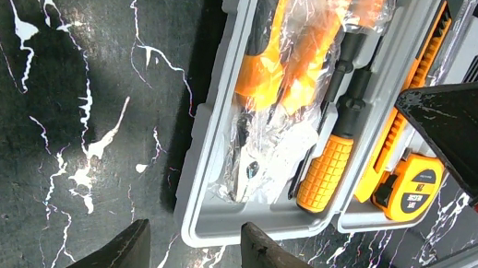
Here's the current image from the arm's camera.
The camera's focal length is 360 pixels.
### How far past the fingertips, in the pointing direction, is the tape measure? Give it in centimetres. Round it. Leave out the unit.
10

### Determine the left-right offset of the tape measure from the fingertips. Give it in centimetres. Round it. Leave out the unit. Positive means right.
16

